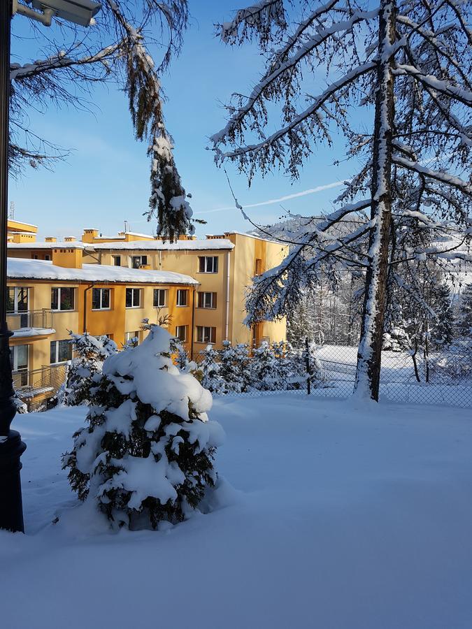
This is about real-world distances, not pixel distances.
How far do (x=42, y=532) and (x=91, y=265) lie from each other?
72.7 ft

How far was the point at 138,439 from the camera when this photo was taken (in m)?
2.62

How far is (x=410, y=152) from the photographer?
763 cm

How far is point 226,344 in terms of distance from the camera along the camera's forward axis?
1356cm

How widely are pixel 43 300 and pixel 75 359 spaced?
27.4ft

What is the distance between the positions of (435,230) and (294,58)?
4.35m

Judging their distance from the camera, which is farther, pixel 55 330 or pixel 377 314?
pixel 55 330

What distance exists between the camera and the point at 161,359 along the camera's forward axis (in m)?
2.81

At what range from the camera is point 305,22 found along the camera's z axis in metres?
7.40

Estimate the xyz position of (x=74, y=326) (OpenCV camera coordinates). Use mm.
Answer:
(-8160, 583, 19406)

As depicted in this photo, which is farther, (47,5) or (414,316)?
(414,316)

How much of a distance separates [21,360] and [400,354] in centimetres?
2206

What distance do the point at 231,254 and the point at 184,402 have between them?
78.5 feet

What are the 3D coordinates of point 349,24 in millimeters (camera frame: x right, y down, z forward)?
(2035, -5221, 6902)

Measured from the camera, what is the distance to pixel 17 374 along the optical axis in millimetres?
16375

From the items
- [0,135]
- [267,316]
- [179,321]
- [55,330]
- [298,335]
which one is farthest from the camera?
[298,335]

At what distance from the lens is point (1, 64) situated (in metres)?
2.38

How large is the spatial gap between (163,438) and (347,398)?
5.85 meters

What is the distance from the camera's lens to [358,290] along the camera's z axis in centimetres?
1009

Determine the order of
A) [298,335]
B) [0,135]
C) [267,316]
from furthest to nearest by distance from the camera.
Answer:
[298,335]
[267,316]
[0,135]

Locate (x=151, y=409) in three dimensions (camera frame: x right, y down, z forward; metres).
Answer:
(-0.58, 0.65, 2.62)

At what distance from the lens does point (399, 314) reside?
31.2 feet

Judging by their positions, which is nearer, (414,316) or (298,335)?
(414,316)
